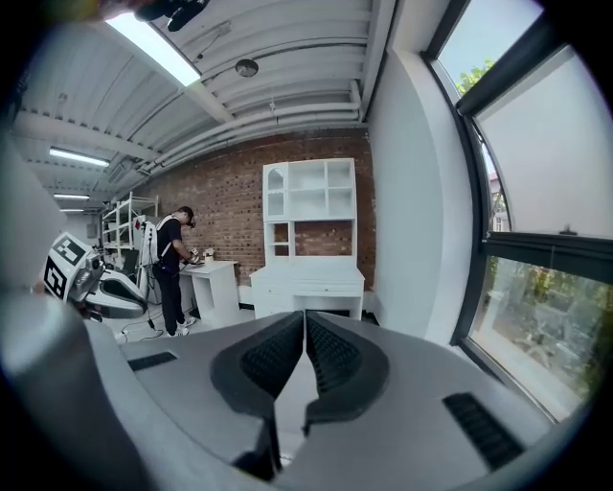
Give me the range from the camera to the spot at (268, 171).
1.48m
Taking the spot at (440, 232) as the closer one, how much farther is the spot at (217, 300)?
0.90m
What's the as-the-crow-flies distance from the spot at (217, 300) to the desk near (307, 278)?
1.19m
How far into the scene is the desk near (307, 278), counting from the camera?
1.17m
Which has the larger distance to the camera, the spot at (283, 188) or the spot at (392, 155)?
the spot at (283, 188)
